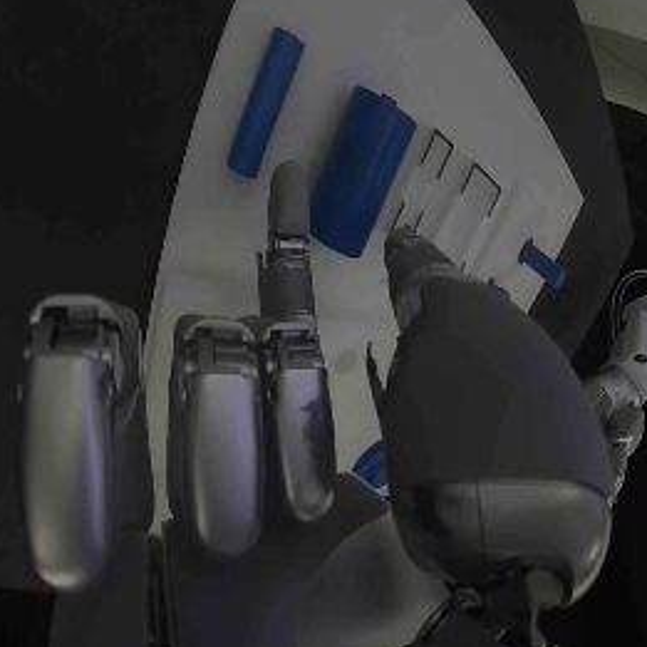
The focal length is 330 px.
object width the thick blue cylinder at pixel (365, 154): 1.2 in.
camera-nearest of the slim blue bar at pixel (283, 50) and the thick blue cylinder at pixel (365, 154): The slim blue bar.
